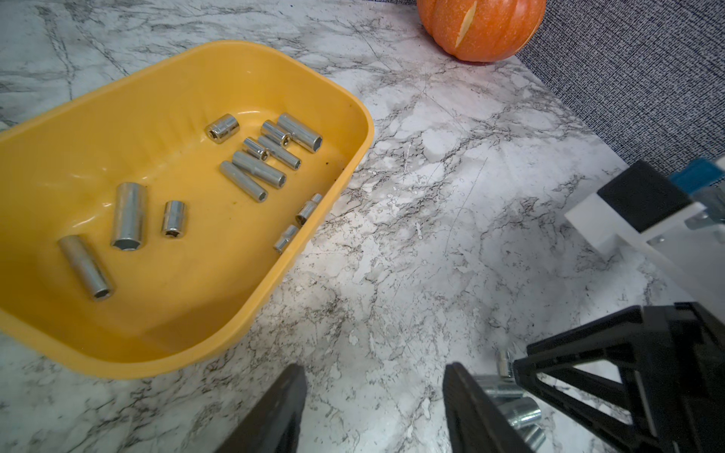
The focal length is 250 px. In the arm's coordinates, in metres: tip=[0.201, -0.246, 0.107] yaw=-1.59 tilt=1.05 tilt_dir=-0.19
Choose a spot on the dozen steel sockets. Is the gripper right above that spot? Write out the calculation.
Dozen steel sockets: pixel (254, 164)
Spot straight below the gripper: (330, 384)
Offset right in the image: about -0.082 m
Offset up in the image: about 0.155 m
Image right, in the arm's axes = (cos(yaw), sin(yaw)) = (cos(-1.59), sin(-1.59)) = (-0.019, -1.000)
Image up, in the arm's axes = (-sin(yaw), cos(yaw)) = (1.000, -0.019)
Move = offset right * image right + offset up * image up = -0.082 * (-0.019, -1.000) + 0.155 * (1.000, -0.019) = (0.157, 0.079) m
New position = tip + move = (0.201, -0.246) + (0.157, 0.079) = (0.358, -0.167) m
Distance to move = sqrt(0.157^2 + 0.079^2) = 0.176 m
Lined up (within 0.02 m)? 0.176 >= 0.02, so no
